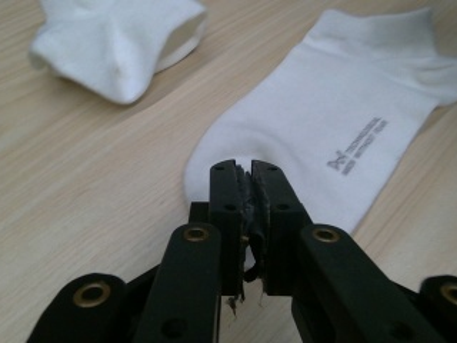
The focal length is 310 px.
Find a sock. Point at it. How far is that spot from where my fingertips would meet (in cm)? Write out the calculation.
Where the fingertips would meet: at (243, 192), depth: about 11.4 cm
Sock: at (329, 117), depth: about 16.4 cm
Forward = object depth - fingertip depth = 16.4 - 11.4 = 5.0 cm
Right of the fingertips: about 5.0 cm
Down from the fingertips: about -3.6 cm
Total distance = sqrt(forward^2 + right^2 + down^2) = sqrt(5.0^2 + 5.0^2 + (-3.6)^2) = 7.9 cm
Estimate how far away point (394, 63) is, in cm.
18.7
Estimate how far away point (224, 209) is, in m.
0.080
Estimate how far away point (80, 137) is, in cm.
15.4
